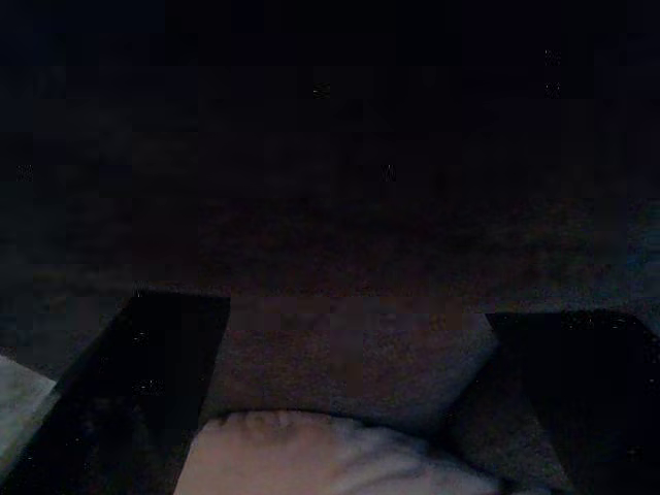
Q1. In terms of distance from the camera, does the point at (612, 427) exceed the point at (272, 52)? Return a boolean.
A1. True

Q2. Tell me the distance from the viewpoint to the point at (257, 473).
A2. From where the picture was taken, the point at (257, 473) is about 21.7 centimeters away.

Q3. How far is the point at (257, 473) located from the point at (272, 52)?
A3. The distance of the point at (257, 473) from the point at (272, 52) is about 22.8 centimeters.

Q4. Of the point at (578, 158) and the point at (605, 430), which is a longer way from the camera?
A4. Of the point at (578, 158) and the point at (605, 430), the one farther from the camera is the point at (605, 430).

